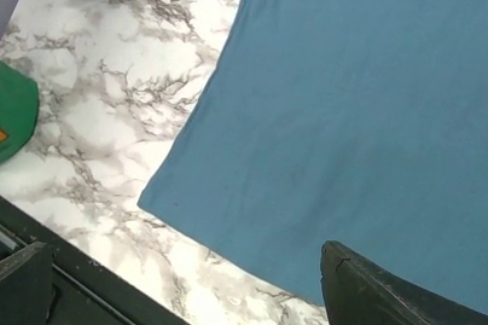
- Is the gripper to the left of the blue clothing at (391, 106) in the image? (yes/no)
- yes
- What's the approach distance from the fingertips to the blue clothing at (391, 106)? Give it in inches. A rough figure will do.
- 9in
